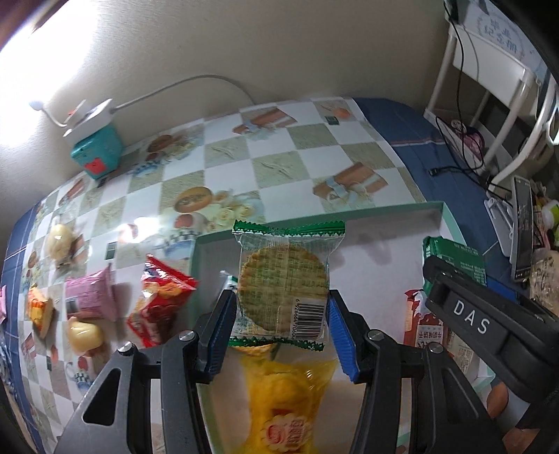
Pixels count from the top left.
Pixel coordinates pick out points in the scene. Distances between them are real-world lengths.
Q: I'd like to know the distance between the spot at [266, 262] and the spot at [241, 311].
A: ~31 millimeters
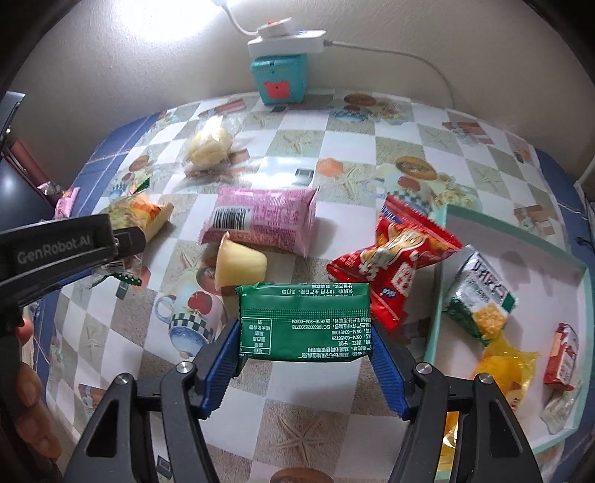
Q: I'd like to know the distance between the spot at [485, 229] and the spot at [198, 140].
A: ~341 millimeters
